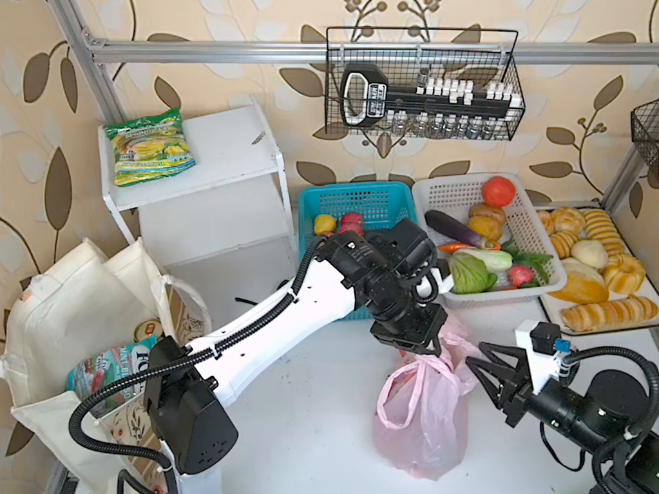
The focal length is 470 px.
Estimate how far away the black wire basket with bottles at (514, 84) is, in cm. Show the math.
True size ≈ 20.4 cm
Edge pixels: (512, 140), (516, 29)
Size in pixels = √((516 - 512)² + (140 - 29)²) = 111 px
Depth = focal length · true size / size in pixels = 470 · 20.4 / 111 = 86.4 cm
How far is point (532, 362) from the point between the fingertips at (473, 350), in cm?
10.9
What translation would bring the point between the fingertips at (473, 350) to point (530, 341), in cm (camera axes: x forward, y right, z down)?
-10.3, 4.4, -3.3
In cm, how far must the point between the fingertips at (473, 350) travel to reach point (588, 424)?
17.9
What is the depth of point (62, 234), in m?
0.88
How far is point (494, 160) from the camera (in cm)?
115.5
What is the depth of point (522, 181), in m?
1.15
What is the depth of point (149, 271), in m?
0.76
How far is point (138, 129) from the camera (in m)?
0.85
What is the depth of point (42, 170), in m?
0.84
